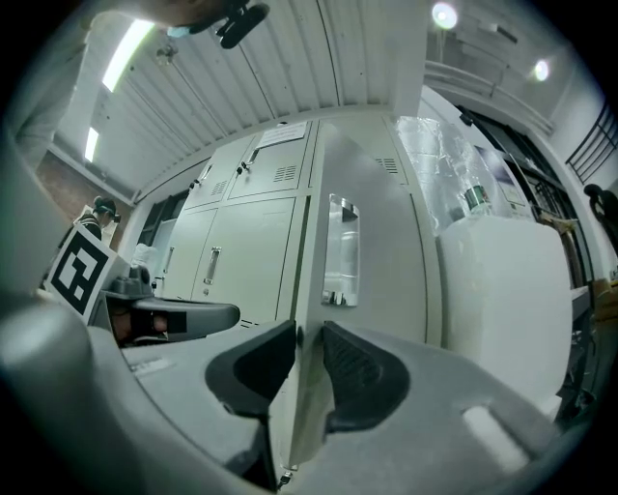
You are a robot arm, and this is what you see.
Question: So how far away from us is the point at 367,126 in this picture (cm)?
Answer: Depth: 43.0 centimetres.

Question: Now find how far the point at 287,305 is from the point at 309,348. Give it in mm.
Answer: They're about 194 millimetres apart.

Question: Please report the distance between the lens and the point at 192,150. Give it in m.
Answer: Looks like 1.653 metres.

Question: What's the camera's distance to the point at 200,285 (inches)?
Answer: About 14.1 inches from the camera.

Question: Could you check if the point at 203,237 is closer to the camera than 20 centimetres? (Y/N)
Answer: N

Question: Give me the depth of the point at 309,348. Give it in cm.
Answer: I'd estimate 10.0 centimetres.

